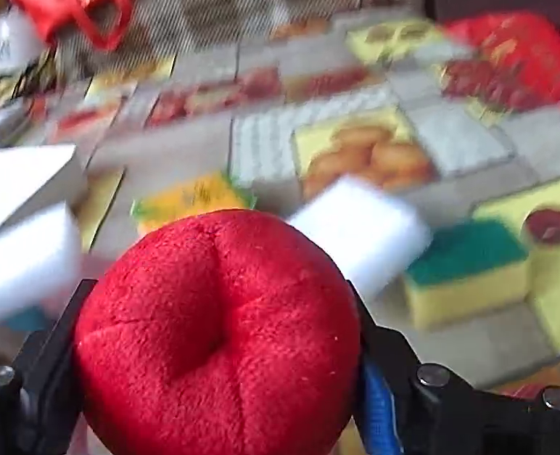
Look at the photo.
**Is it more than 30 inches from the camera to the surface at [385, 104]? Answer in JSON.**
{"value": false}

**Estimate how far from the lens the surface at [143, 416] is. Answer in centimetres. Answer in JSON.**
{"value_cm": 7.2}

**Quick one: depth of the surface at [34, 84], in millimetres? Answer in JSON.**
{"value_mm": 850}

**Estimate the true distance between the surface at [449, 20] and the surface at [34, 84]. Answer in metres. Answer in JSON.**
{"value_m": 0.886}

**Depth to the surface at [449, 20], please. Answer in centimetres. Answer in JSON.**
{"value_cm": 74.2}

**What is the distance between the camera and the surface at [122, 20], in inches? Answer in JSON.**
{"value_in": 27.8}

